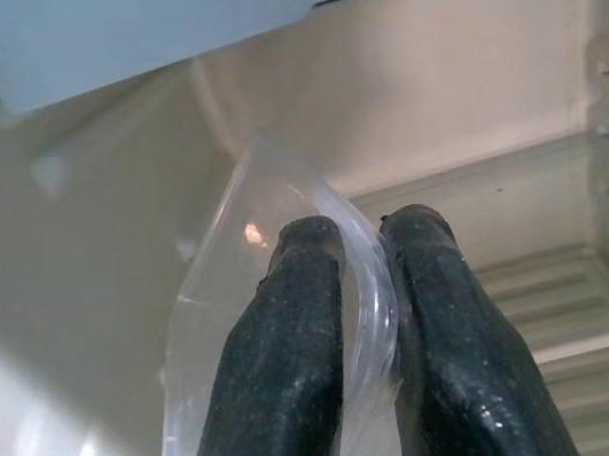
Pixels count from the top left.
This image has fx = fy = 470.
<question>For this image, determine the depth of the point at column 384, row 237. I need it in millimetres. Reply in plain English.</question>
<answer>Seen from the camera, the point at column 384, row 237 lies at a depth of 88 millimetres.</answer>
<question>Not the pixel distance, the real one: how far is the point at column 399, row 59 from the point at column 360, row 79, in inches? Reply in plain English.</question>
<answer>Measured point to point, the point at column 399, row 59 and the point at column 360, row 79 are 1.5 inches apart.</answer>
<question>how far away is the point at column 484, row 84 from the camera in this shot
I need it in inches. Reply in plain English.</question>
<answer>The distance between the lens and the point at column 484, row 84 is 15.9 inches.</answer>
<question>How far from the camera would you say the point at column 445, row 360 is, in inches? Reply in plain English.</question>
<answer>From the lens, the point at column 445, row 360 is about 2.3 inches away.</answer>
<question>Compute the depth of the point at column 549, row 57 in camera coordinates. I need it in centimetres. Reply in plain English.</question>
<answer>The z-distance from the camera to the point at column 549, row 57 is 38.8 centimetres.</answer>
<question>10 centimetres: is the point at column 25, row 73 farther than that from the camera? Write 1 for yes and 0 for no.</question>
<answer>1</answer>
